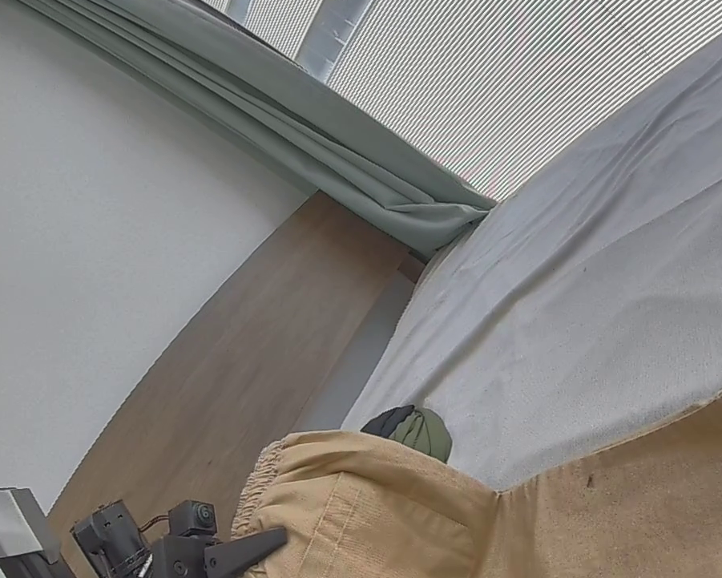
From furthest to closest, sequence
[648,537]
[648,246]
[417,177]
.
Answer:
[417,177] > [648,246] > [648,537]

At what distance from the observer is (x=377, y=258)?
1.459 m

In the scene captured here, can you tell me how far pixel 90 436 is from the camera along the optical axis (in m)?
0.870

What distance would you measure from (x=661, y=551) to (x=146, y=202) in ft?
4.738

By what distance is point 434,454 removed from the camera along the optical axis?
1.544ft

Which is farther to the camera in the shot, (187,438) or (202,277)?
(202,277)

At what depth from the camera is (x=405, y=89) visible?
4.039 feet

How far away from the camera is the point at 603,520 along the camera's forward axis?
206mm

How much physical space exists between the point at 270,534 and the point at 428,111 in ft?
4.067

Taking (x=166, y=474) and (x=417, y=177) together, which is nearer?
(x=166, y=474)

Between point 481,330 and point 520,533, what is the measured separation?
394 mm

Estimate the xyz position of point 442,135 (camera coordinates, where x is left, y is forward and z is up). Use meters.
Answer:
(-0.235, 1.267, 0.478)

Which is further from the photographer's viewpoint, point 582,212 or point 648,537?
point 582,212

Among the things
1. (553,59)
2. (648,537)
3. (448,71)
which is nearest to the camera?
(648,537)

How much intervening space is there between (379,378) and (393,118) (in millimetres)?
805

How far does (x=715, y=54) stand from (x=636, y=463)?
862 mm

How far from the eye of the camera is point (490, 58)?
1077 millimetres

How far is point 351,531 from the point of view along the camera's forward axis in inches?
10.28

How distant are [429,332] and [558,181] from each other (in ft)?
1.469

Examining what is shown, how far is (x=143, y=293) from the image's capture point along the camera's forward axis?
111.6 centimetres

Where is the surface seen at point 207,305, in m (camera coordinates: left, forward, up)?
(0.419, 1.141, -0.034)

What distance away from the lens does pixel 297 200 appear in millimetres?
1484

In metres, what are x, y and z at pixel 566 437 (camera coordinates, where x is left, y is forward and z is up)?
(-0.175, 0.308, -0.121)
